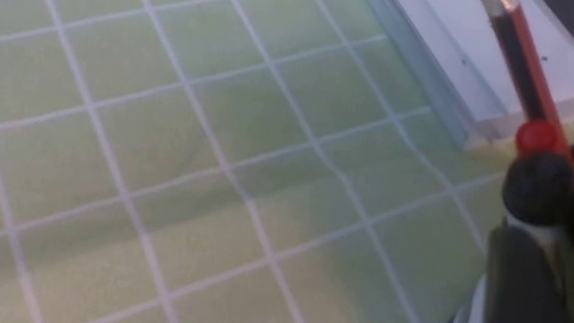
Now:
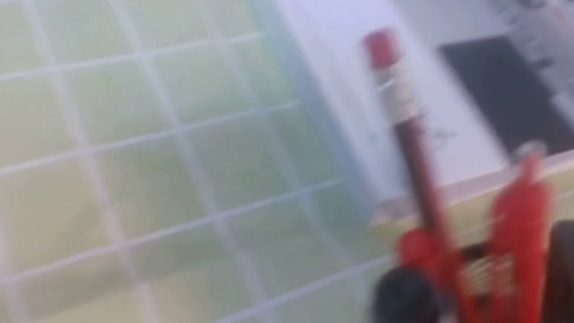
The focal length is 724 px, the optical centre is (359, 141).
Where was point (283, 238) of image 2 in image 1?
[380, 162]
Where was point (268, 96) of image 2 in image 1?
[355, 31]
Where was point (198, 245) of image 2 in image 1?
[298, 168]
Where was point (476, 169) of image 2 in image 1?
[573, 89]
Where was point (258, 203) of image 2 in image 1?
[353, 130]
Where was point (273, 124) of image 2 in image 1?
[362, 56]
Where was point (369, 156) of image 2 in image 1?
[462, 78]
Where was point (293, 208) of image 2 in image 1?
[387, 134]
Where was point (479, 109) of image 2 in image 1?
[573, 32]
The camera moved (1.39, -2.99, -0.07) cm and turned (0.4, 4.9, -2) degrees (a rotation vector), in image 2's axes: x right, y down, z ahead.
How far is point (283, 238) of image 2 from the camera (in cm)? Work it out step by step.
Match in image 1: (380, 162)
Lens distortion: small
With the camera's turn undone = (380, 162) rotated by (-0.4, -4.9, 2) degrees = (317, 167)
Shift in y = 167 - 238 = -71 px
Pixels from centre = 167 - 141 = 26 px
Depth = (focal length × move down - pixels from centre × move ahead) / shift = (724 × (-2.99) - 26 × (-0.07)) / (-71) = (-2164.76 - (-1.82)) / (-71) = -2162.94 / (-71) = 30.5 cm
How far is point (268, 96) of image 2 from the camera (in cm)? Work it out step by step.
Match in image 1: (355, 31)
Lens distortion: small
With the camera's turn undone = (355, 31) rotated by (-0.4, -4.9, 2) degrees = (297, 35)
Shift in y = 35 - 96 = -61 px
Pixels from centre = 35 - 141 = -106 px
Depth = (focal length × move down - pixels from centre × move ahead) / shift = (724 × (-2.99) - (-106) × (-0.07)) / (-61) = (-2164.76 - 7.42) / (-61) = -2172.18 / (-61) = 35.6 cm
